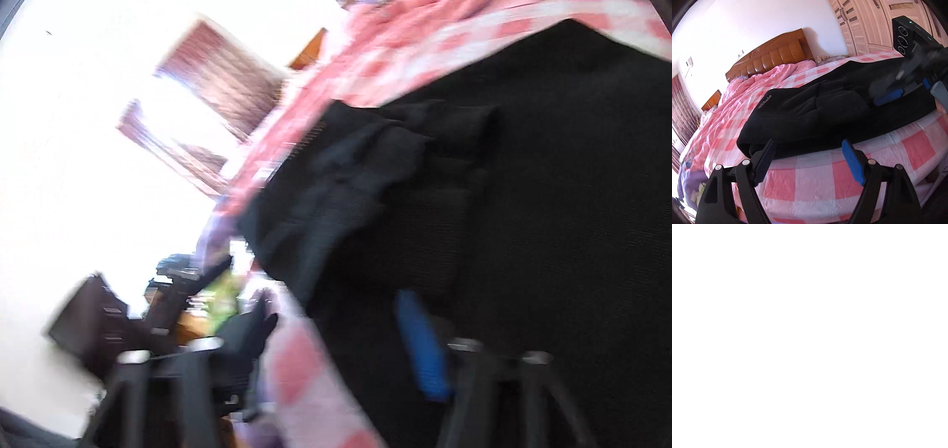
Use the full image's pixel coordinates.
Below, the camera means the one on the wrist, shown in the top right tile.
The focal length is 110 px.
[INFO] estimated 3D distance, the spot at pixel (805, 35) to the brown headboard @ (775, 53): 0.575 m.
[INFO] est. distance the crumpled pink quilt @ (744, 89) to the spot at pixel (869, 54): 1.310 m.
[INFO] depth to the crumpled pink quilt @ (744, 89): 1.112 m.
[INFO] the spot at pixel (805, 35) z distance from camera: 1.415 m.
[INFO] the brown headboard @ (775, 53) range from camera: 1.456 m.
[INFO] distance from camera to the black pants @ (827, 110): 0.148 m.
